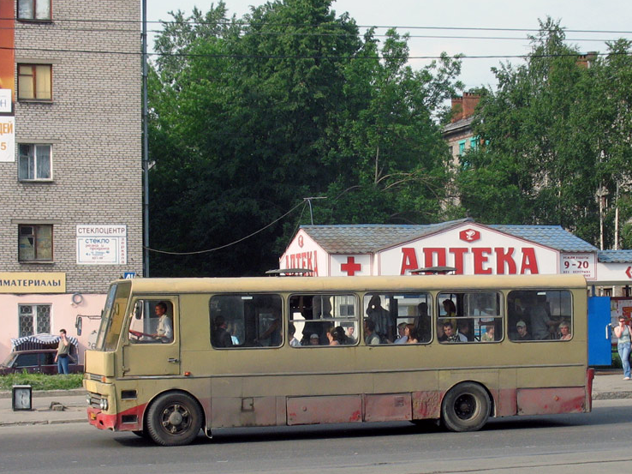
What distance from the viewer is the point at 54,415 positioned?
18.2 metres

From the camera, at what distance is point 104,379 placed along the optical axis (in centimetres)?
1322

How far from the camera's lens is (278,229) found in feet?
159

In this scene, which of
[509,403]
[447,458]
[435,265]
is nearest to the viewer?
[447,458]

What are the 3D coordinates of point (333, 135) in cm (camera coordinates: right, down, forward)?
(88, -505, 4798)

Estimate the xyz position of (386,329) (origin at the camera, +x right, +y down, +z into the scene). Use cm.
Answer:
(105, 138, 1417)

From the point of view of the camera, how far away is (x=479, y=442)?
1307 cm

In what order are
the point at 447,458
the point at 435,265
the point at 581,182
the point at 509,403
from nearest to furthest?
the point at 447,458
the point at 509,403
the point at 435,265
the point at 581,182

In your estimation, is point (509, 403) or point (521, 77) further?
point (521, 77)

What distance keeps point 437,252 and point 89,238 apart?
1426 cm

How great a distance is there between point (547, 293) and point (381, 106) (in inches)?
1324

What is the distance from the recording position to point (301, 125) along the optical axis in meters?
48.5

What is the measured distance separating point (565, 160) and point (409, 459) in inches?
1482

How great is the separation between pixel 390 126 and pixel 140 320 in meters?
35.3

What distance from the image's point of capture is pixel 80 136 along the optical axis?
111 feet

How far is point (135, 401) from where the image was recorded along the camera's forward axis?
519 inches

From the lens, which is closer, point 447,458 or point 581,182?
point 447,458

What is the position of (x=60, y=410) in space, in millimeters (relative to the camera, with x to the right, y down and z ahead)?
(-5076, 3439, 19077)

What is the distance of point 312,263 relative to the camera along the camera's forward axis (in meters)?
25.8

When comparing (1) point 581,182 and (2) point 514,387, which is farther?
(1) point 581,182

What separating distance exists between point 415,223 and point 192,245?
11860 mm

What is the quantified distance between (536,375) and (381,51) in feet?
123

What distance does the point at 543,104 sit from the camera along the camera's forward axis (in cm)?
4893
